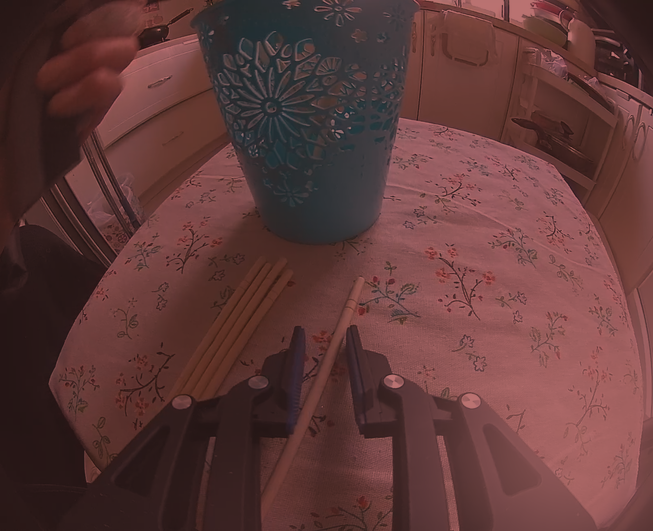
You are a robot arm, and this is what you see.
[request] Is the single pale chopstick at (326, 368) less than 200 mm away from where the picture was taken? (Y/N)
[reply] Y
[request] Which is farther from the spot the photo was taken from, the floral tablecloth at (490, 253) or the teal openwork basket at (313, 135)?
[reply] floral tablecloth
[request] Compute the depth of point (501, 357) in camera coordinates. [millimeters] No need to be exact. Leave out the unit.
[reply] 113
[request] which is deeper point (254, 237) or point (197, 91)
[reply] point (197, 91)
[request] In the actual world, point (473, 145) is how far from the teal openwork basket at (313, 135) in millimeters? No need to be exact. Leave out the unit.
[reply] 297
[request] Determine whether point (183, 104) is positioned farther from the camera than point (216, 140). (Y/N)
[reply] N
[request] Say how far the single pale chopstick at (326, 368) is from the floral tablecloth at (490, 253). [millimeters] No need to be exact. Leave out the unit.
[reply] 143
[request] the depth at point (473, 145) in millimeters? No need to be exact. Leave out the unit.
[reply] 277
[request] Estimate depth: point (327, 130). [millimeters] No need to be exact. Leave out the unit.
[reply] 105
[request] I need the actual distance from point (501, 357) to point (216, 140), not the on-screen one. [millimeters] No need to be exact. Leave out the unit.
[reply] 1638
